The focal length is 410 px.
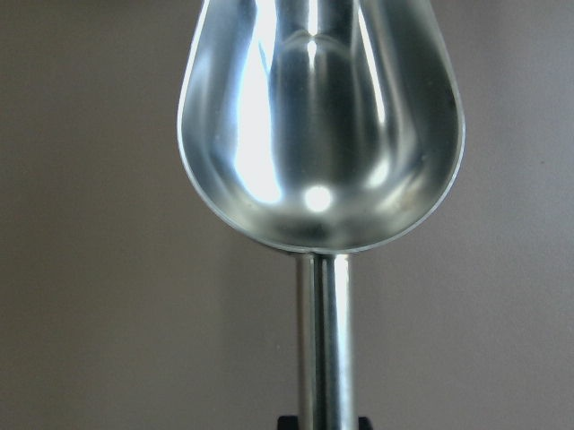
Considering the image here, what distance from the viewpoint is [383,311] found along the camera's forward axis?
0.863 ft

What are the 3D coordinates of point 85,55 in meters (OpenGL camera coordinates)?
(-0.134, 0.105, -0.274)

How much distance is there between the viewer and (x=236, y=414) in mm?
257

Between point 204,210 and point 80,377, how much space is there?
0.13 metres

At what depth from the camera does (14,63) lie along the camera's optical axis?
27.3cm

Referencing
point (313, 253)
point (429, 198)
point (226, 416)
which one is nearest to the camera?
point (313, 253)

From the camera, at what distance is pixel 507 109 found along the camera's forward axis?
0.903 ft

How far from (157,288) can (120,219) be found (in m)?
0.05

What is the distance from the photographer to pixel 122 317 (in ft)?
0.85

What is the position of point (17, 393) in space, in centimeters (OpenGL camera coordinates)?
(-16.8, -11.2, -25.5)

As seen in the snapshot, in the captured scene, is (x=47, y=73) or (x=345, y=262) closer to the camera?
(x=345, y=262)

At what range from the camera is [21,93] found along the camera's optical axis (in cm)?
27.1

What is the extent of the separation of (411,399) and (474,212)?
0.411 ft

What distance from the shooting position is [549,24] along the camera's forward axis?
0.28 meters

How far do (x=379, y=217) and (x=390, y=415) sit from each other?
16.7cm

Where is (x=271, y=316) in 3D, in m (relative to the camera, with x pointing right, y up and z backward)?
(-0.011, -0.065, -0.262)

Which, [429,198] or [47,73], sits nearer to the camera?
[429,198]

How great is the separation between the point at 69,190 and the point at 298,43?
183 millimetres

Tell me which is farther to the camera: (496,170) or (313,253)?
(496,170)

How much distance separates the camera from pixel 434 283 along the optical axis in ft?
0.87

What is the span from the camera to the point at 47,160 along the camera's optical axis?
26.8cm

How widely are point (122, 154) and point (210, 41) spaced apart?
137 mm

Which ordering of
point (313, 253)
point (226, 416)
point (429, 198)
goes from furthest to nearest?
point (226, 416) → point (429, 198) → point (313, 253)
